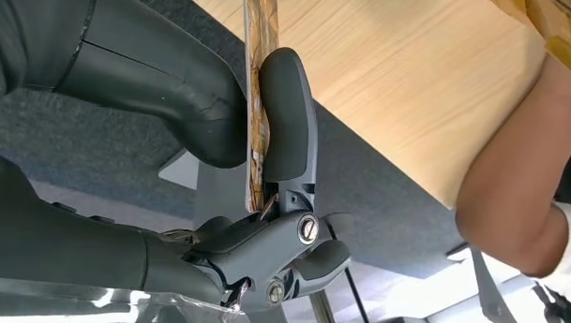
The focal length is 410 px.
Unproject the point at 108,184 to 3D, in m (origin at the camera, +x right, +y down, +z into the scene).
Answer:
(-0.665, 0.088, 1.479)

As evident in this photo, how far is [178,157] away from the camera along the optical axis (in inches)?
57.23

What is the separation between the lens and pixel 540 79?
380mm

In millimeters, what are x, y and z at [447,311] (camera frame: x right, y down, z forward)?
(1994, 1851, 5087)

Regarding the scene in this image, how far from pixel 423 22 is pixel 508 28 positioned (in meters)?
0.09

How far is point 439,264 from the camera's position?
12.058 ft

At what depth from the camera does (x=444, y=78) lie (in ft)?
1.16

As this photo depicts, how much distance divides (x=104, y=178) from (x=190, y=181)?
1.047 feet

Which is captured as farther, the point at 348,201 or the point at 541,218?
the point at 348,201

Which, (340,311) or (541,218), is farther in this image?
(340,311)

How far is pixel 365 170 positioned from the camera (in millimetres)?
1965

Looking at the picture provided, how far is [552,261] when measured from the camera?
51.9 cm

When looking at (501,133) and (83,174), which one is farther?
(83,174)

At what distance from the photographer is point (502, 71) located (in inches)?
14.48

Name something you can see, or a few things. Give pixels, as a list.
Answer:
- card [254,66]

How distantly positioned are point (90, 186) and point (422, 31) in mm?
1422

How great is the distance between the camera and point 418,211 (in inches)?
101.13

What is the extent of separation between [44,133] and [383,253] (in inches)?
94.15
